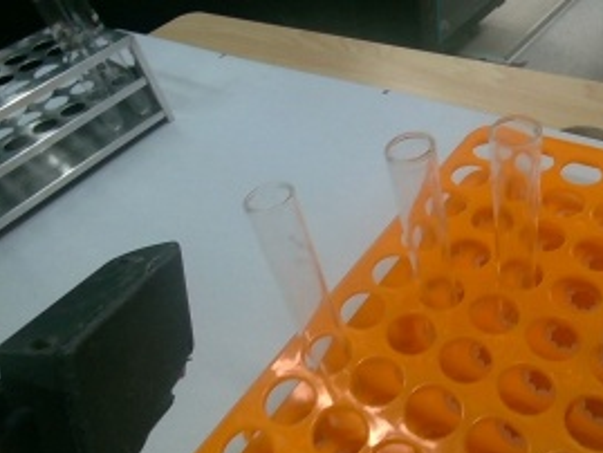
The camera depth at the test tube @ (409, 149) is 6 in.
